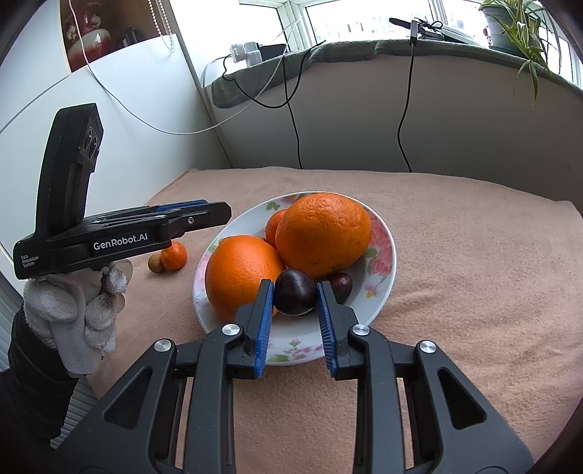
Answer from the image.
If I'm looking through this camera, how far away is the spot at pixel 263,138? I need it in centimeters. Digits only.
51.6
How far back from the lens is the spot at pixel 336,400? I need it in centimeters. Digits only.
11.5
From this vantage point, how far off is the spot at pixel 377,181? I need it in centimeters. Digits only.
27.9
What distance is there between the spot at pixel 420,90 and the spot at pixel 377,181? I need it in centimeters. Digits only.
20.3
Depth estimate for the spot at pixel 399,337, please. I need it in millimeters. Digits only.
136
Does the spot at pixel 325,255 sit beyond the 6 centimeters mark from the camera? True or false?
True.
